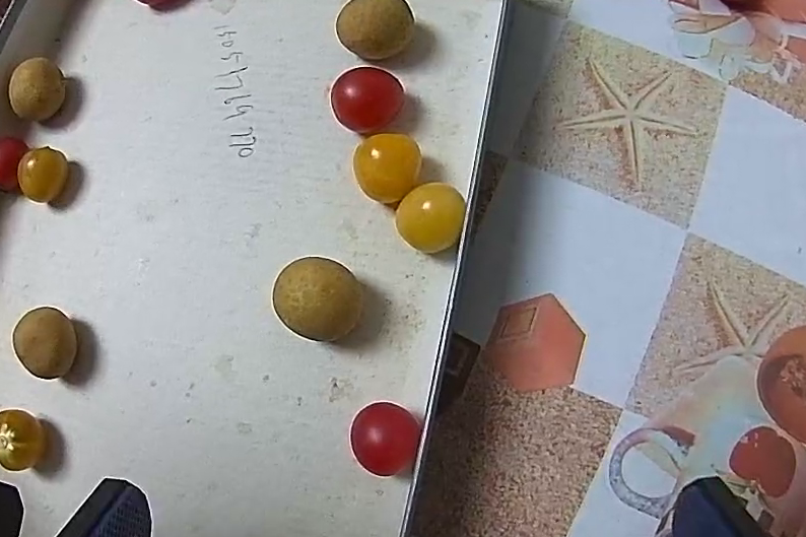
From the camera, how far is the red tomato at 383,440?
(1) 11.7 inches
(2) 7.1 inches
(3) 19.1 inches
(2) 7.1 inches

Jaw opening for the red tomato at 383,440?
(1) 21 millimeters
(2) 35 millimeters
(1) 21 millimeters

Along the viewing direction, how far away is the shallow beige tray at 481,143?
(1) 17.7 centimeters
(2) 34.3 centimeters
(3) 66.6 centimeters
(1) 17.7 centimeters

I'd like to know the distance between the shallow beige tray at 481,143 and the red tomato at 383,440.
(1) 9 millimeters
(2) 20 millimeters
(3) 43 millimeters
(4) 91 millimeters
(4) 91 millimeters

